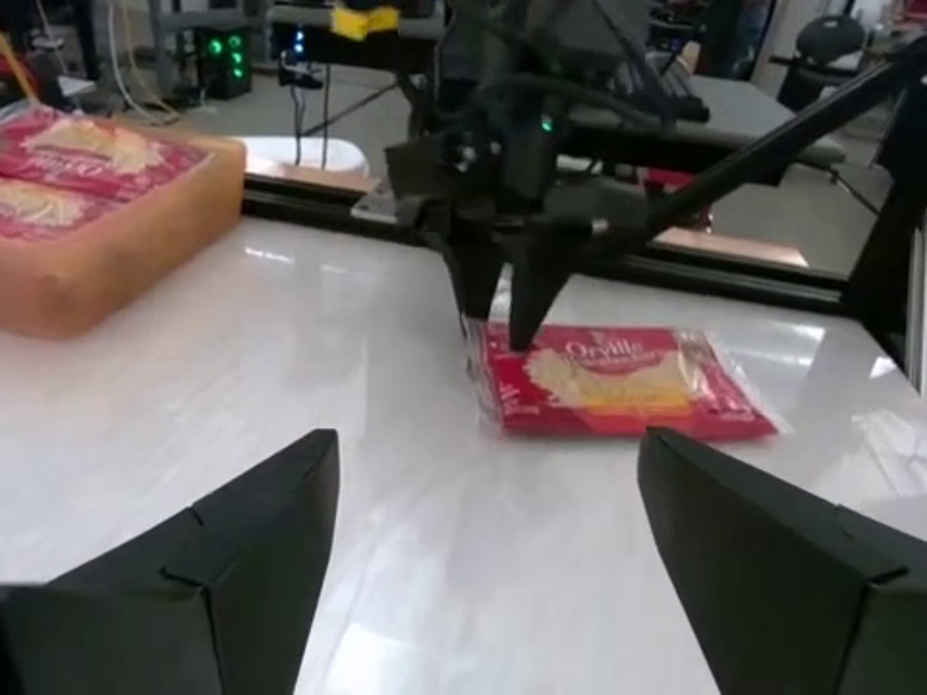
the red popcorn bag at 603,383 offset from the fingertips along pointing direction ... 24 centimeters
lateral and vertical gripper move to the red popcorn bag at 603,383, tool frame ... right 9 centimeters, down 9 centimeters
